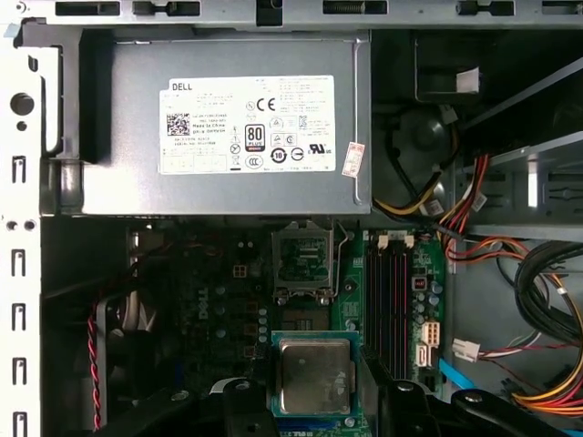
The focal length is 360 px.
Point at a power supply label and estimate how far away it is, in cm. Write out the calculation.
Location: (245, 123)
Edges: (159, 126), (334, 123)
Apparent span = sqrt((334 - 159)^2 + (126 - 123)^2) = 175 px
True span: about 7.7 cm
Depth = focal length * true span / apparent span = 360 * 7.7 / 175 = 15.8 cm
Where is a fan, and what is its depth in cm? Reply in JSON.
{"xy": [127, 338], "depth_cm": 19.7}
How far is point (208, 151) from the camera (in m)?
0.159
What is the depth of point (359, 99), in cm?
15.9
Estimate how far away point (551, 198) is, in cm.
30.3
